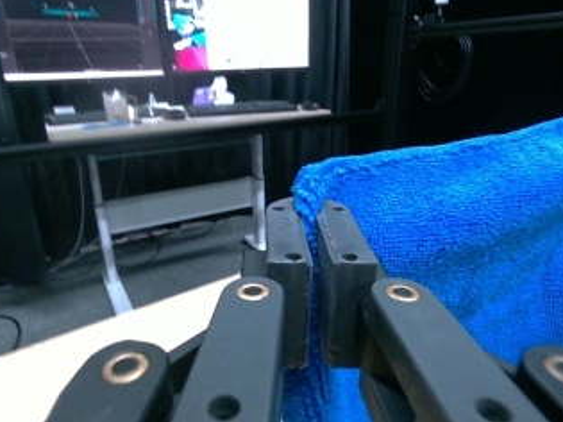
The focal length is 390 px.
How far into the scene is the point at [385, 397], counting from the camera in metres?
0.07 m

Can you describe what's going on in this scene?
A dark gripper is holding a blue cloth above a light-colored surface. In the background there is a desk with a keyboard and some small items on it, and lit screens above it. Dark curtains hang behind the desk, and the floor is gray.

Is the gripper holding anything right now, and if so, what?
Yes, it is pinching the edge of a bright blue towel between its fingers.

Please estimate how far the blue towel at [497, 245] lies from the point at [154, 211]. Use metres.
1.68 m

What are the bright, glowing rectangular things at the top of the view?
Computer monitors

